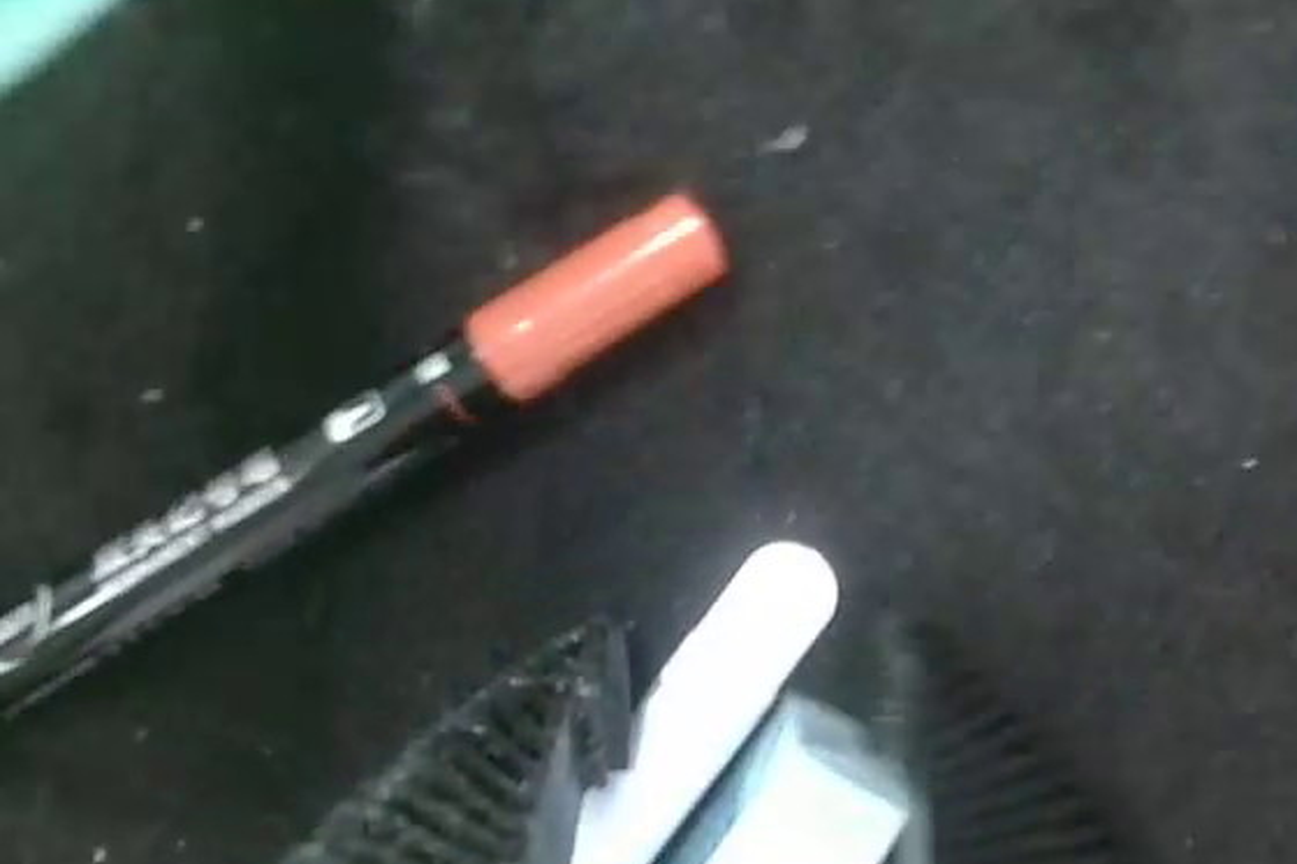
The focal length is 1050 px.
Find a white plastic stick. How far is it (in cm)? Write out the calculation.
Pixel: (777, 605)
Edges: (633, 729), (710, 785)
Size in pixels = √((710 − 633)² + (785 − 729)²) = 95 px
True size ≈ 1.1 cm
Distance = focal length × true size ÷ size in pixels = 1050 × 1.1 ÷ 95 = 12.2 cm
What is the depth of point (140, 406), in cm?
11.7
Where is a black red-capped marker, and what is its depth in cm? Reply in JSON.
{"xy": [350, 448], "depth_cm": 11.0}
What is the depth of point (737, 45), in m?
0.107
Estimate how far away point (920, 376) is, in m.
0.116
